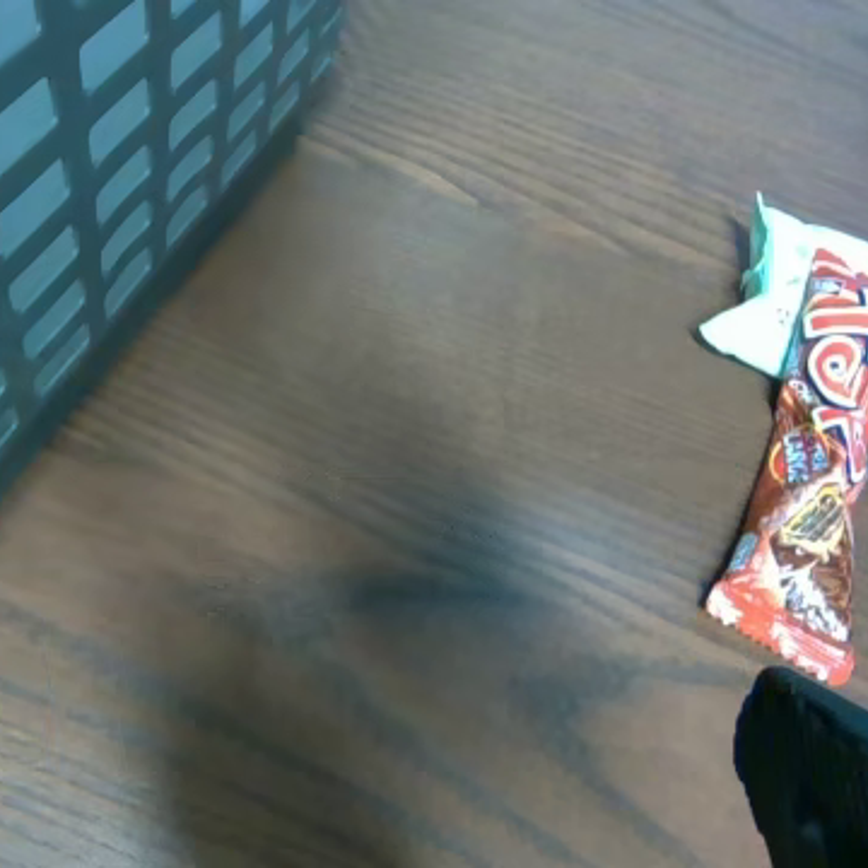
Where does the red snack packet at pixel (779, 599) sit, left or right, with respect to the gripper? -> right
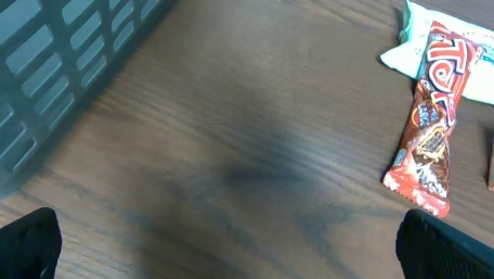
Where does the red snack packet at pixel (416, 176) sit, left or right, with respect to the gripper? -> right
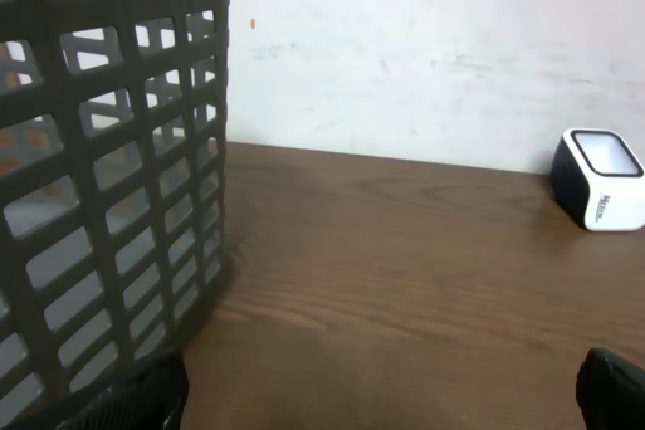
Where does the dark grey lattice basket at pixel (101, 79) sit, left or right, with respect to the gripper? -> left
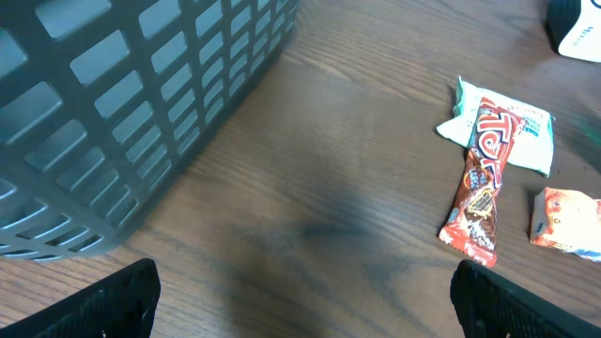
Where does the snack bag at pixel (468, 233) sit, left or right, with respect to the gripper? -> right
